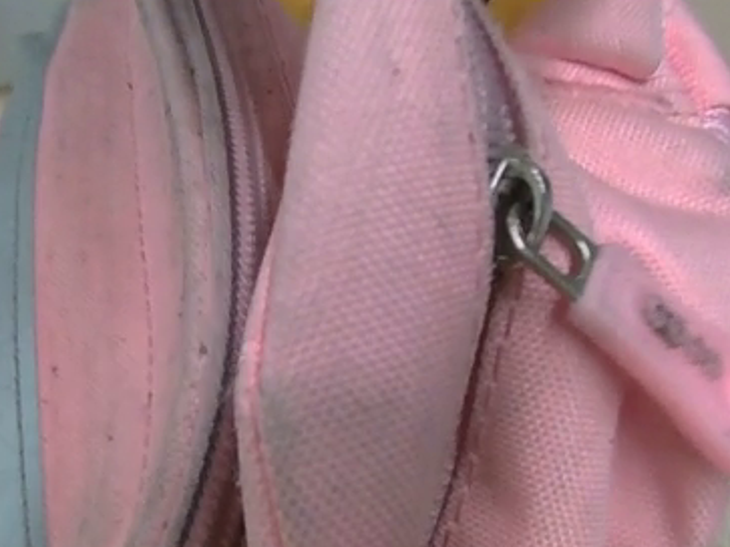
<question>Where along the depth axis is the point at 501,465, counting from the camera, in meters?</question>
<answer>0.089 meters</answer>
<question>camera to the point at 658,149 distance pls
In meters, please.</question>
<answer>0.114 meters</answer>
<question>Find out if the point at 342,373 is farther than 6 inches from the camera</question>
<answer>no</answer>
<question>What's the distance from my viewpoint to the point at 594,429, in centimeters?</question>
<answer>9.0 centimeters</answer>
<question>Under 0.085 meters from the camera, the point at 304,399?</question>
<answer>yes</answer>
